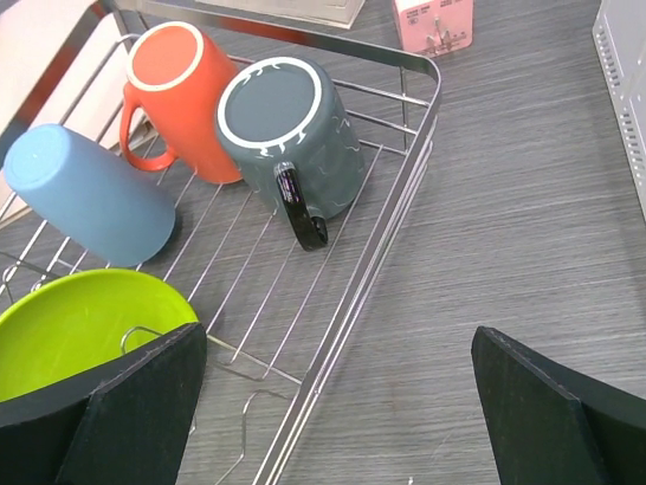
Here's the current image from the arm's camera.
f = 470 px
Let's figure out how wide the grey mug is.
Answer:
7.9 cm
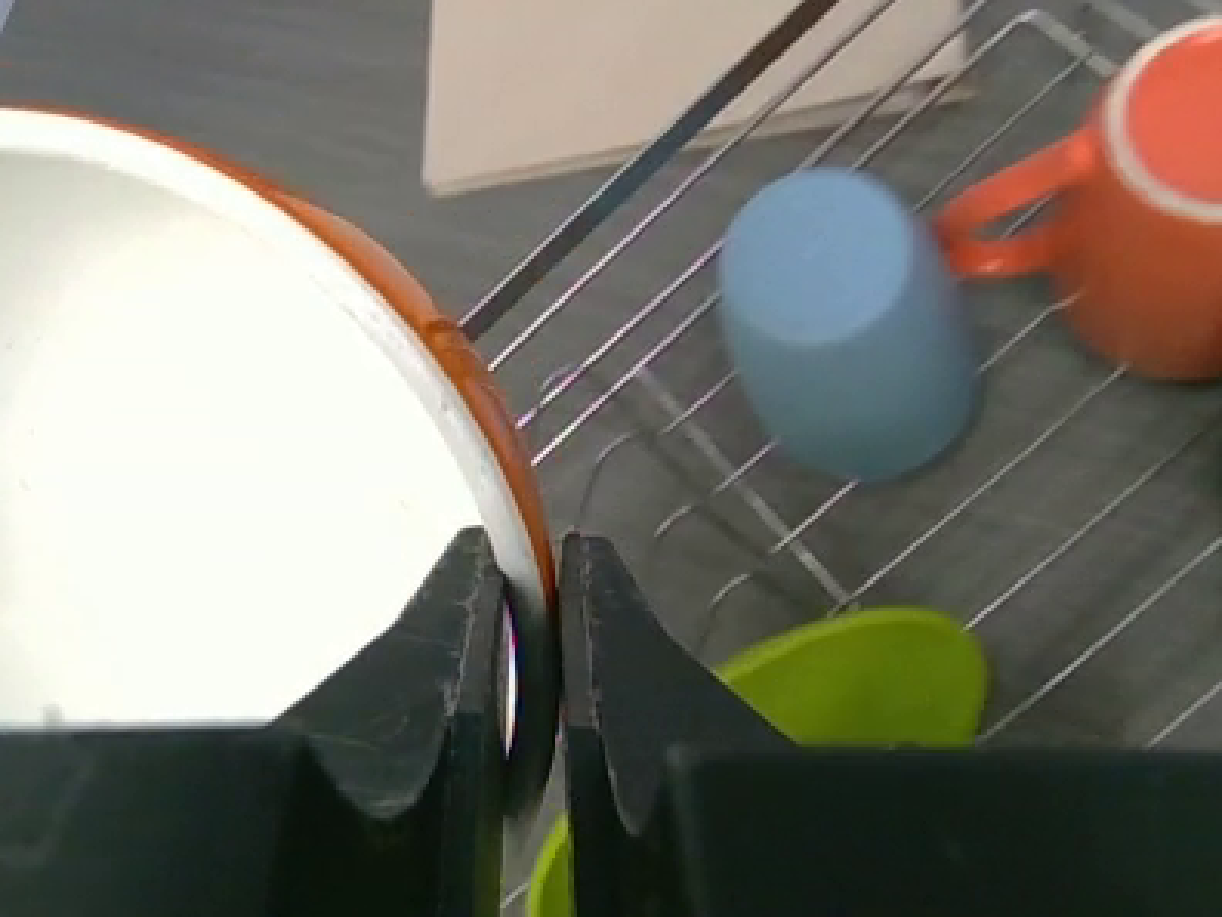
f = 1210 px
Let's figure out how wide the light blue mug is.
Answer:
6.6 cm
